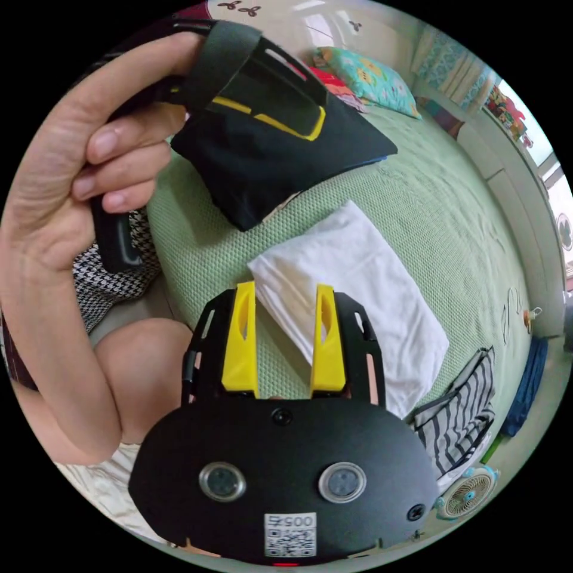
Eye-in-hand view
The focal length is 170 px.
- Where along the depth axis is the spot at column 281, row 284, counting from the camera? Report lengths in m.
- Approximately 0.198 meters.
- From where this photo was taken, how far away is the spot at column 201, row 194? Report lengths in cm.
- Approximately 22.6 centimeters.
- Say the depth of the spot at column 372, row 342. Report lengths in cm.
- Its depth is about 7.6 centimeters.
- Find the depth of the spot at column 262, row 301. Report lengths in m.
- 0.199 meters, roughly.
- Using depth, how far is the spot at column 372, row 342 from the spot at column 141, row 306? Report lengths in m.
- I'd say 0.895 meters.
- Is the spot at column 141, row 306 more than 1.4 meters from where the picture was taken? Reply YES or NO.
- NO
